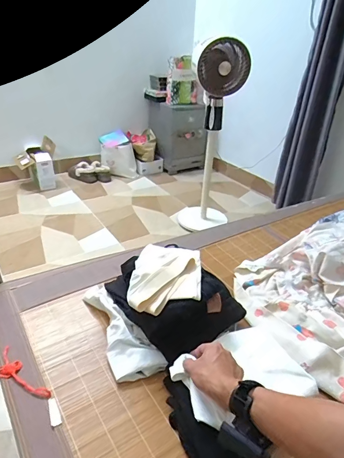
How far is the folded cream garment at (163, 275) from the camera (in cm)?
72.7
